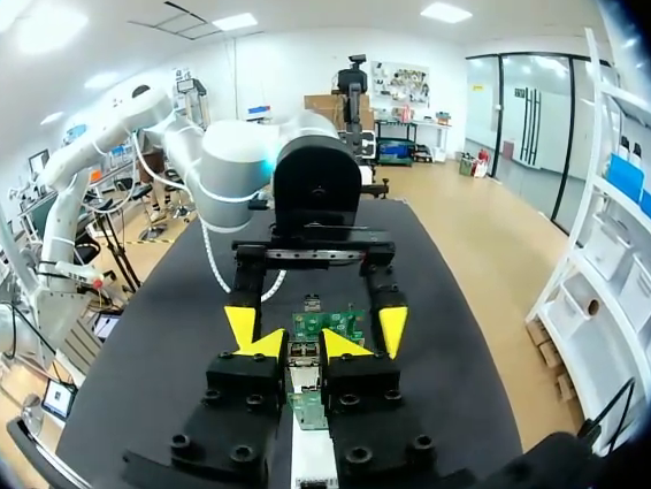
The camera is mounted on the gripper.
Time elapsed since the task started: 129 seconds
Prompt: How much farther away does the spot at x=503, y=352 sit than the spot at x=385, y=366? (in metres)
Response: 0.87 m

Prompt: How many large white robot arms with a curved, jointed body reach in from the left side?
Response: There appears to be one white robot arm reaching in from the left.

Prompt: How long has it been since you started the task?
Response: 129 seconds

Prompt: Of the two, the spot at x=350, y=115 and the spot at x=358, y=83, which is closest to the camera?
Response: the spot at x=358, y=83

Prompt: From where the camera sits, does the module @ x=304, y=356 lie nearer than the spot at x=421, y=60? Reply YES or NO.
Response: YES

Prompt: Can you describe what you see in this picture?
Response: A gripper with yellow-marked fingers is over a dark table with green circuit boards, in a bright workshop with a white robot arm, white shelves and glass doors.

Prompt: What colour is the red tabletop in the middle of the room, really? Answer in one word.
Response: Black

